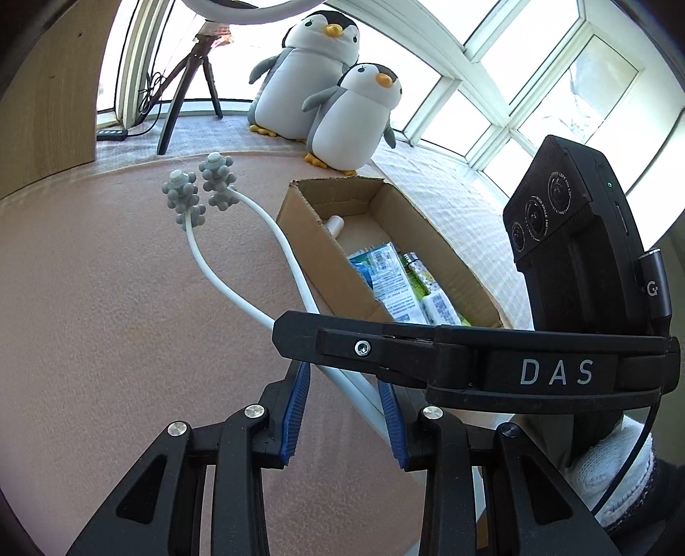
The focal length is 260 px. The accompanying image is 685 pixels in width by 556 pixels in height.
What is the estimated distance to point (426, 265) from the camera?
34.8 cm

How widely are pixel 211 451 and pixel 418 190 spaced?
0.631 metres

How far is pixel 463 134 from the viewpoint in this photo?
1093 mm

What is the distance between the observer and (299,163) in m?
0.405

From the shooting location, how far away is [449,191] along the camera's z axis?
0.723 m

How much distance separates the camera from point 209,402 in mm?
161

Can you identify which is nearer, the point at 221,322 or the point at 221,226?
the point at 221,322

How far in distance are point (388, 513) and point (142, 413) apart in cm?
20.8

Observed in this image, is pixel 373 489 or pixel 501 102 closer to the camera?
pixel 373 489

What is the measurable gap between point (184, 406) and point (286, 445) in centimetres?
13.3

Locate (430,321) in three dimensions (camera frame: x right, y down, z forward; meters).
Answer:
(0.087, 0.030, 0.257)

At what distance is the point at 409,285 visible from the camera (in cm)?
25.4

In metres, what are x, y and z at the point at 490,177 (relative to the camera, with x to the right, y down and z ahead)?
(0.913, -0.715, 1.347)

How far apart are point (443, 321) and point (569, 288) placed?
0.173 meters

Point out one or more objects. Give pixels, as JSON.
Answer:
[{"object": "tripod", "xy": [189, 81]}, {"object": "pinkish counter", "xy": [107, 300]}]

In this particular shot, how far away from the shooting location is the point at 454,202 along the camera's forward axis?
674 millimetres

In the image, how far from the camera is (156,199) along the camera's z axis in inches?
9.18

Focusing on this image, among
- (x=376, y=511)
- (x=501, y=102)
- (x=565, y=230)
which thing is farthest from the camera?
(x=501, y=102)
